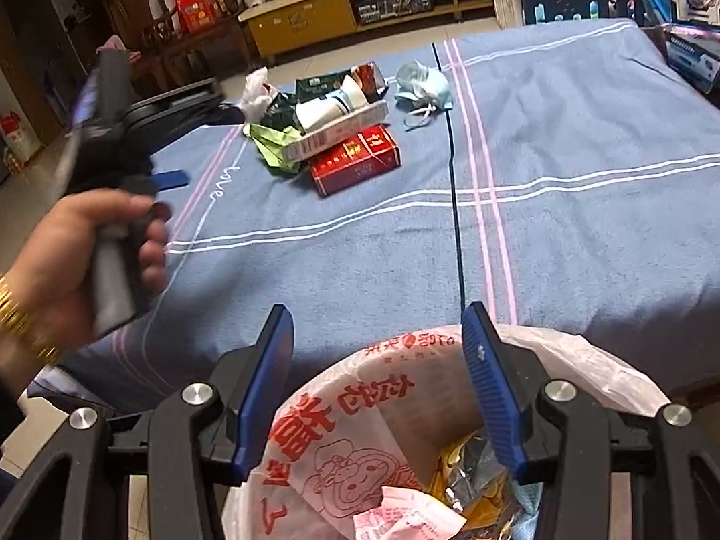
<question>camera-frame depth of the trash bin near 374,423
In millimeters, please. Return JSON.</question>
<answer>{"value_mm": 268}</answer>
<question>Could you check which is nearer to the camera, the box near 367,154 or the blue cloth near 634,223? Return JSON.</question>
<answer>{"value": "blue cloth"}</answer>
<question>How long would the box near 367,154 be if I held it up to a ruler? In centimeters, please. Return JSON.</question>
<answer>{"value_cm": 9.2}</answer>
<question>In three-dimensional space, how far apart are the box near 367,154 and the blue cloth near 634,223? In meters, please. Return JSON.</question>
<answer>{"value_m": 0.266}</answer>
